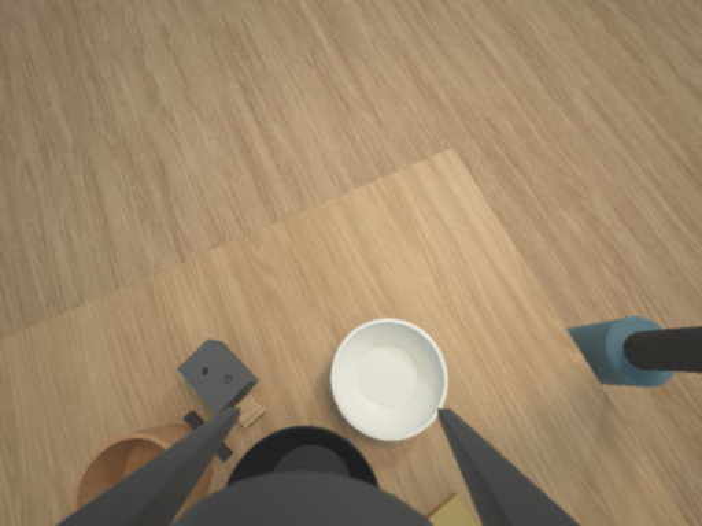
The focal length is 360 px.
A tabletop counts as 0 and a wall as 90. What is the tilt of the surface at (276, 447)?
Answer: 64°
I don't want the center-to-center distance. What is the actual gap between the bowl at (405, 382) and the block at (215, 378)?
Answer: 9.9 centimetres
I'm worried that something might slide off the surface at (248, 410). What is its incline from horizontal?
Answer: 1°
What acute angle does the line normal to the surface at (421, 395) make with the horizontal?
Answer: 55°
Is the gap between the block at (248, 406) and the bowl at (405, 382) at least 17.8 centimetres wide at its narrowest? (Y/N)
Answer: N
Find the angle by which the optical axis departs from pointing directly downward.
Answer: 16°
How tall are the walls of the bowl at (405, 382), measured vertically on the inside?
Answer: 3.3 centimetres
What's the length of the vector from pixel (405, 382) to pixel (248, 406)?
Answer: 20.0 centimetres
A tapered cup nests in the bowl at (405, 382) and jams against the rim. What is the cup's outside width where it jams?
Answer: 13.4 centimetres
